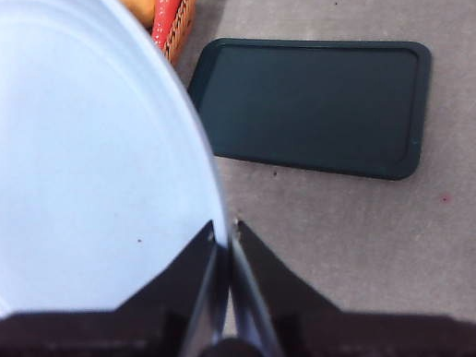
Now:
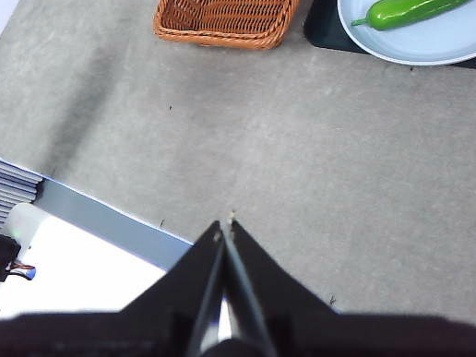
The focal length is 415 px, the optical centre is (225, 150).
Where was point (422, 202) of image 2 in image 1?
hidden
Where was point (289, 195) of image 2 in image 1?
hidden
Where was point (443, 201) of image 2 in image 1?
hidden
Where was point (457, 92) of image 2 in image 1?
[317, 197]
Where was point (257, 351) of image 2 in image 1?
on the gripper
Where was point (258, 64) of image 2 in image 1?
hidden
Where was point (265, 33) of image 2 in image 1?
hidden
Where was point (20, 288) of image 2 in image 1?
out of view
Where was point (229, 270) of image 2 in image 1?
on the gripper
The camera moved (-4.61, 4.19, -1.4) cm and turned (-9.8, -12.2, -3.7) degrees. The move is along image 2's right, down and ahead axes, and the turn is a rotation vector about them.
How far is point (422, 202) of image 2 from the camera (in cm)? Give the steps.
Same point in image 1: hidden, so can't triangulate
Depth ≈ 38.3 cm
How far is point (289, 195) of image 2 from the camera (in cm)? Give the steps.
Same point in image 1: hidden, so can't triangulate
Depth ≈ 44.4 cm
